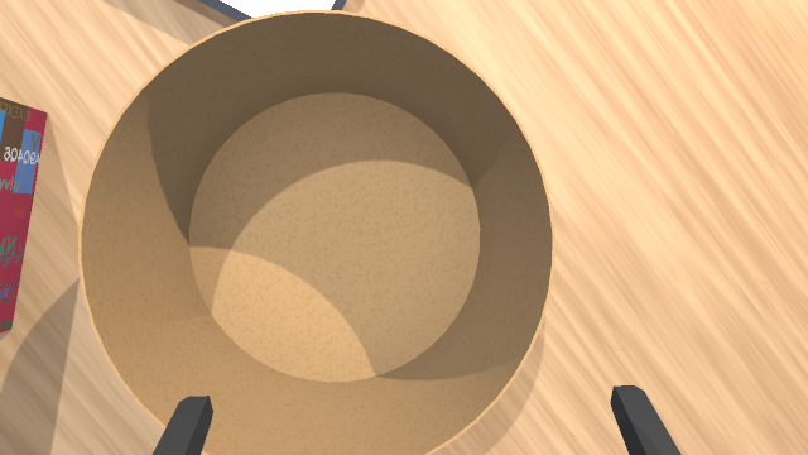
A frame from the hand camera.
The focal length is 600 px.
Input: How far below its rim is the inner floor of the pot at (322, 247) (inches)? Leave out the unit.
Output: 4.5
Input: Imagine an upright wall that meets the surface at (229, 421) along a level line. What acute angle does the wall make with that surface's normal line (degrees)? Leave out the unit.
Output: 89
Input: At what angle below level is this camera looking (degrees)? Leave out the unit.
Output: 86
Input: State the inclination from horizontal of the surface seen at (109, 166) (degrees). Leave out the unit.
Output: 90
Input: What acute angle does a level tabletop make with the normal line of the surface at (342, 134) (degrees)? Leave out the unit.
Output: 90
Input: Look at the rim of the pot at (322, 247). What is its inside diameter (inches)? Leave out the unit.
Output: 6.7
